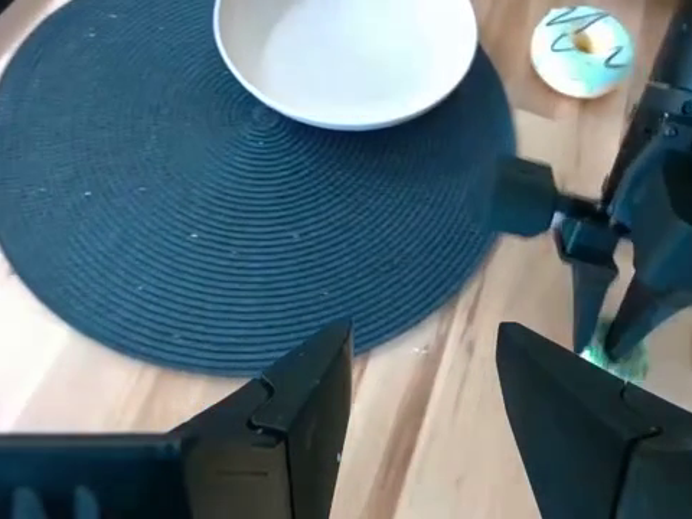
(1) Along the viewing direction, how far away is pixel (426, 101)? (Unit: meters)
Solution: 0.347 m.
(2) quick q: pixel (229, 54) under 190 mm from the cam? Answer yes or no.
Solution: No.
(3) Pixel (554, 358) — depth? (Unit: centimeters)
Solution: 8.2 cm.
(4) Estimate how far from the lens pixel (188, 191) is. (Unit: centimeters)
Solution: 33.9 cm.
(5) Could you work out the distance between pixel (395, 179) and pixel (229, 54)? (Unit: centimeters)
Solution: 15.1 cm.
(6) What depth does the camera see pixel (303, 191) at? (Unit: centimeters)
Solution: 34.0 cm.
